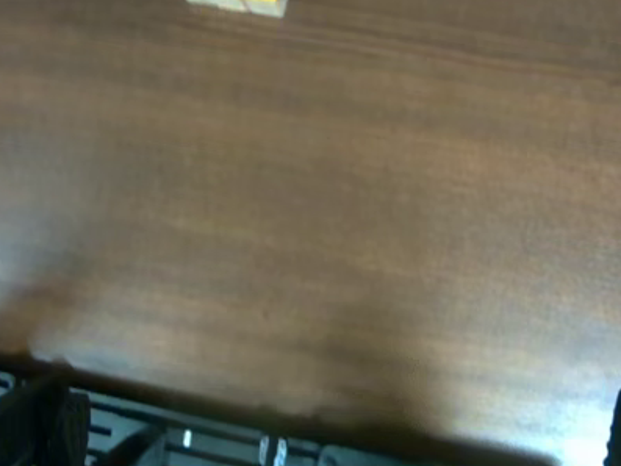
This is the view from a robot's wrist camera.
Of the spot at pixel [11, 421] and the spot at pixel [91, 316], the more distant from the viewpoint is the spot at pixel [91, 316].
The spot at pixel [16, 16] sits 0.481 meters from the camera.
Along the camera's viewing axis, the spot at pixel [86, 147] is 0.466 meters out.
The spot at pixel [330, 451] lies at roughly 0.402 meters from the camera.
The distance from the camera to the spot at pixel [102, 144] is 0.464 meters.
